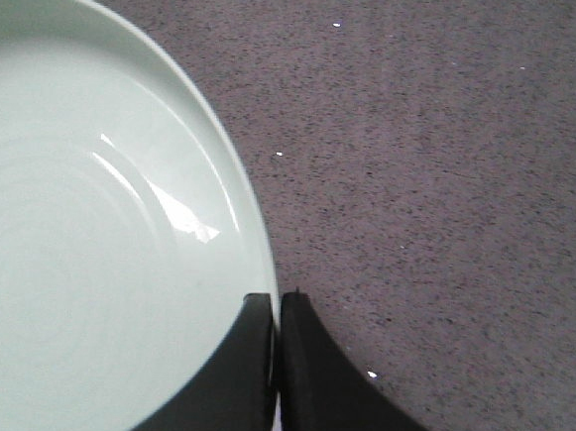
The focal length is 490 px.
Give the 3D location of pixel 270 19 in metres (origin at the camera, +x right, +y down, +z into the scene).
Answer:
(-0.020, -0.218, 0.539)

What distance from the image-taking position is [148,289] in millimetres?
154

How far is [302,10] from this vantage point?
0.54m

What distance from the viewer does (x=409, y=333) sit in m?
0.34

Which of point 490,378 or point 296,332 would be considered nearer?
point 296,332

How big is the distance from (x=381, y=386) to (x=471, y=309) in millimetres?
83

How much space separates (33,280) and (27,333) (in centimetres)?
1.8

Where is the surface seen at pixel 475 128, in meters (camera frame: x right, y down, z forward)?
(0.161, -0.075, 0.424)

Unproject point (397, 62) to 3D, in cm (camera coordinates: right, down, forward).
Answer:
(10.6, -14.9, 47.6)

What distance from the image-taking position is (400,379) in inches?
12.95

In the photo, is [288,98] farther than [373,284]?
Yes

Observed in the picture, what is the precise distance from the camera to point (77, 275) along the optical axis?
0.16 metres

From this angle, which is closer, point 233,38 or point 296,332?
point 296,332

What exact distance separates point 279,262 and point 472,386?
159 millimetres

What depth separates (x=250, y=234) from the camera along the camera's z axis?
0.484ft

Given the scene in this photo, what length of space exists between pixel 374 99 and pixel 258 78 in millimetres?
120

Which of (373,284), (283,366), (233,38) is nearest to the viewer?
(283,366)

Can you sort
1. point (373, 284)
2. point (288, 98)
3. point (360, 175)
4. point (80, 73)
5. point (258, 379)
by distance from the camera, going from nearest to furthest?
point (258, 379) → point (80, 73) → point (373, 284) → point (360, 175) → point (288, 98)

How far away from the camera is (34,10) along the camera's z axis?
148 millimetres

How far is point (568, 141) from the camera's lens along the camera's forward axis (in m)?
0.41

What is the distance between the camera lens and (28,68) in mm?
161

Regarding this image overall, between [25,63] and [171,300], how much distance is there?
93mm

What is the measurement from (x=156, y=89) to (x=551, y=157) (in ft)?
1.16
